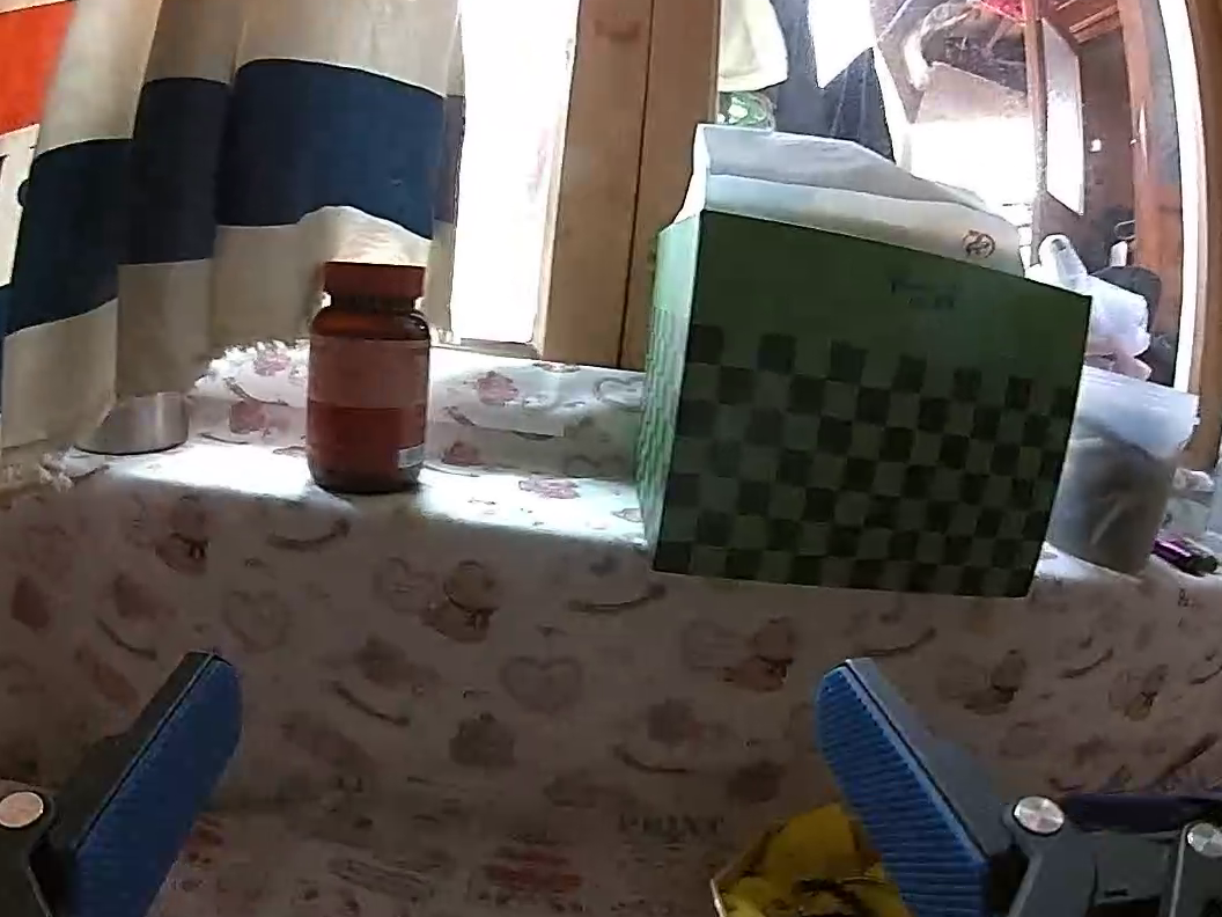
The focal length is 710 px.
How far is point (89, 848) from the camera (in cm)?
6.0
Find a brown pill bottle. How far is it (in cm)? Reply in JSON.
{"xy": [369, 339], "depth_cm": 30.0}
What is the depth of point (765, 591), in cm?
28.2
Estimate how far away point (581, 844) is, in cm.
29.2
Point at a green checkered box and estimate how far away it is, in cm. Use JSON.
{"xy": [859, 412], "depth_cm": 23.8}
